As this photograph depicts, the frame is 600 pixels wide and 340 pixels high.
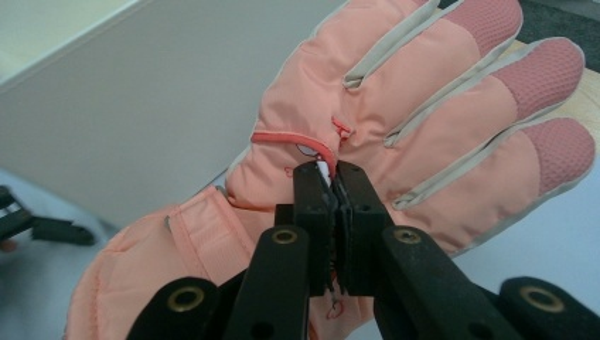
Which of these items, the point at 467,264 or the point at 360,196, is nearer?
the point at 360,196

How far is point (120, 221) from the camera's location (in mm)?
216

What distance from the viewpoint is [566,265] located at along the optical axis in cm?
18.5

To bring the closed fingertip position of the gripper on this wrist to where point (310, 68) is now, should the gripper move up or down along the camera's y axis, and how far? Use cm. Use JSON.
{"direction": "up", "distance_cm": 4.1}

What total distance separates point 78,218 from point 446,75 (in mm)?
289

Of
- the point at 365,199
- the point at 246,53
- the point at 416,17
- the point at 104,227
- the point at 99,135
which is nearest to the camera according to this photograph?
the point at 365,199

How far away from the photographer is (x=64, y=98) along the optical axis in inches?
5.70

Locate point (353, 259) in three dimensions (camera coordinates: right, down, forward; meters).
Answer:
(0.013, 0.022, 0.076)

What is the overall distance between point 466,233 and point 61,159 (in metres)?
0.192

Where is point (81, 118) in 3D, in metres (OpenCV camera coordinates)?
(-0.111, -0.026, 0.155)

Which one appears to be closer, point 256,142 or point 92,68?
point 256,142

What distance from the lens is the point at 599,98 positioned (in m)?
0.250

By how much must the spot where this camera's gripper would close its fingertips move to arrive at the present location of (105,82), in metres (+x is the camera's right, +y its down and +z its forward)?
(-0.106, -0.050, 0.040)

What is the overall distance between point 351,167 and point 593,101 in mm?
274

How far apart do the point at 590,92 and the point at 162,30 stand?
1.071ft

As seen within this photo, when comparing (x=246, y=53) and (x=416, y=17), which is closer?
(x=416, y=17)

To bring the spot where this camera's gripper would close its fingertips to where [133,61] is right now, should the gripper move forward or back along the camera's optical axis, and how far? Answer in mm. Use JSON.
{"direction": "forward", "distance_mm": 43}

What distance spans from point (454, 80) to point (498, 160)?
1.17 inches

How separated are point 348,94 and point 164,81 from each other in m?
0.114

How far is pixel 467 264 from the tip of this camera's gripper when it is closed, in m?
0.137

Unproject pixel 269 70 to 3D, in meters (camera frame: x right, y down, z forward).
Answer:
(-0.021, -0.071, 0.220)

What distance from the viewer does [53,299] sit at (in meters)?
0.228

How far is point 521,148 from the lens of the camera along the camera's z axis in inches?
3.72

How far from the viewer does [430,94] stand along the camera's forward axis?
10.3 centimetres

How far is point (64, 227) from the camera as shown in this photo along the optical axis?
8.95 inches

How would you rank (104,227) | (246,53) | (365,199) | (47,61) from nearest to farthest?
(365,199) < (47,61) < (246,53) < (104,227)

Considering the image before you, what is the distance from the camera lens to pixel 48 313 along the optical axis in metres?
0.223
